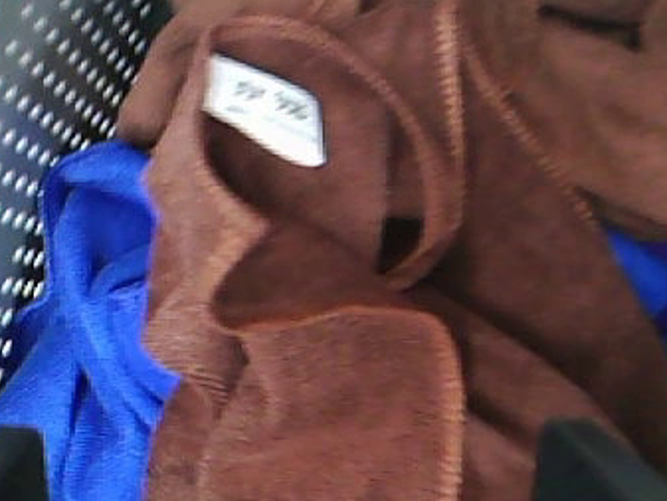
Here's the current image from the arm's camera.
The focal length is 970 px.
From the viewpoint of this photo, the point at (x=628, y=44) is 0.314 meters away.
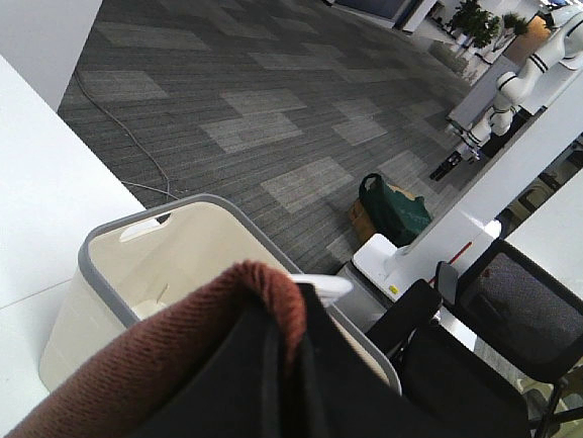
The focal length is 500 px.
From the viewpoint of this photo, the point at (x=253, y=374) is 0.080 meters away.
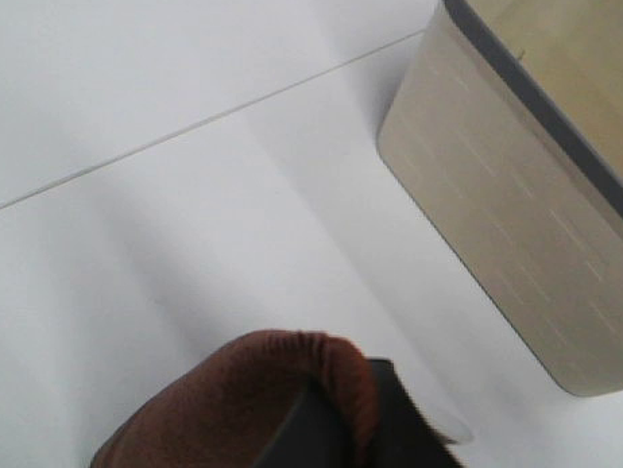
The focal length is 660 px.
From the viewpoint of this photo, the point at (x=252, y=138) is 0.625 meters away.
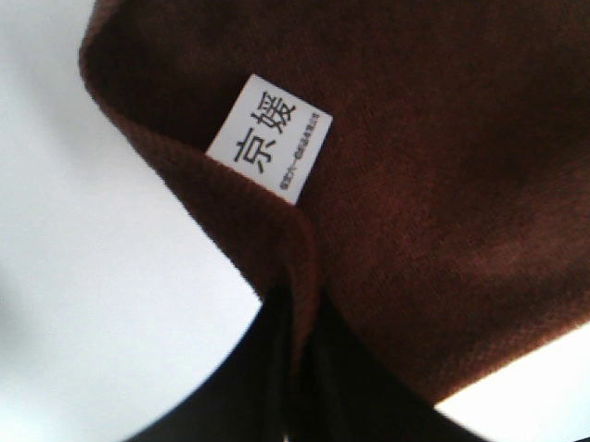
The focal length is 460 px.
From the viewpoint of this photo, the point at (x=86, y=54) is 0.131 meters away.
